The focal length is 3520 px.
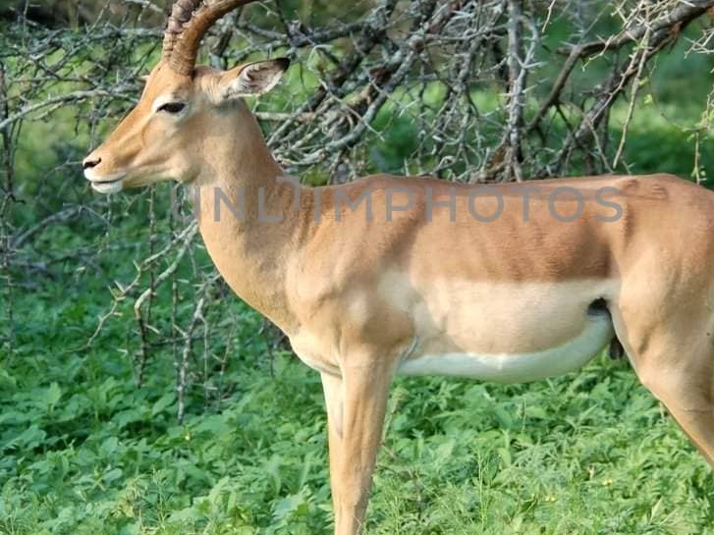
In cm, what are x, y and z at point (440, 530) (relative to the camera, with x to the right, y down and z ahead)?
(26, 83, 1108)

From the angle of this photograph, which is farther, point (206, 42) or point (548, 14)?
point (206, 42)

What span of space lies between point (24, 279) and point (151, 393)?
11.7ft

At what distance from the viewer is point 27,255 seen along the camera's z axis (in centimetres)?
1739

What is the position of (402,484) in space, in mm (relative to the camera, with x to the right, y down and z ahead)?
(150, 721, 11695)

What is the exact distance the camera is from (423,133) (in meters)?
13.9

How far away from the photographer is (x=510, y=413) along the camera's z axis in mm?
12914

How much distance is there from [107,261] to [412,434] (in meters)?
5.64

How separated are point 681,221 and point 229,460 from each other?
2.92 meters

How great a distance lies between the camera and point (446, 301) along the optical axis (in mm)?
10463

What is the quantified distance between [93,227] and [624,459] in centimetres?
834

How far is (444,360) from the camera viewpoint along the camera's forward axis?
1059 cm

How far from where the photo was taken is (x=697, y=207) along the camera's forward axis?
10.2m

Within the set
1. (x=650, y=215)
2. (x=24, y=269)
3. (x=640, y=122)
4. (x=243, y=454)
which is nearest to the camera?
(x=650, y=215)

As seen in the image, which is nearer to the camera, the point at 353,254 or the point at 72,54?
the point at 353,254

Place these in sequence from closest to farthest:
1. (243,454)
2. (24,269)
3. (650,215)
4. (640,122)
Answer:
(650,215), (243,454), (24,269), (640,122)

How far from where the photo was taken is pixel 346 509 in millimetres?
10501

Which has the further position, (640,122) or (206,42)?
(640,122)

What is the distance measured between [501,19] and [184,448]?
239cm

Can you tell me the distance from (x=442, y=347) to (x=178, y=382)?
3538mm

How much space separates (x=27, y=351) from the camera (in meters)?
15.1

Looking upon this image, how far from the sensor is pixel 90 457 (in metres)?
12.4

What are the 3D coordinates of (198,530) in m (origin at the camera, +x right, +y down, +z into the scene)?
(-0.50, 0.83, 11.18)
